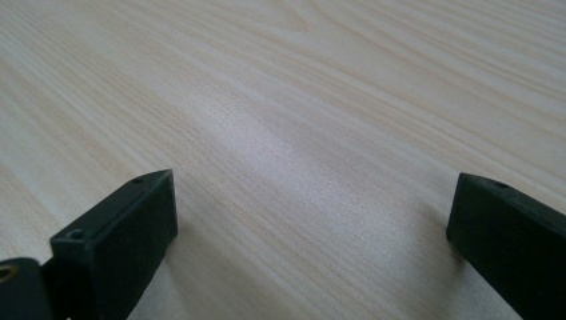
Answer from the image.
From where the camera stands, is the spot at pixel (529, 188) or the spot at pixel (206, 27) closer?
spot at pixel (529, 188)
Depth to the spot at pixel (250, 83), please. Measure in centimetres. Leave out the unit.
12.8
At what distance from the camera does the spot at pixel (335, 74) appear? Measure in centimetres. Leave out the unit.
13.1
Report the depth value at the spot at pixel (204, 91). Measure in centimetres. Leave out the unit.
12.6
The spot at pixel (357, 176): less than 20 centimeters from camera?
Yep.
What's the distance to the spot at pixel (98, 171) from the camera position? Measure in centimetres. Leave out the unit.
10.8
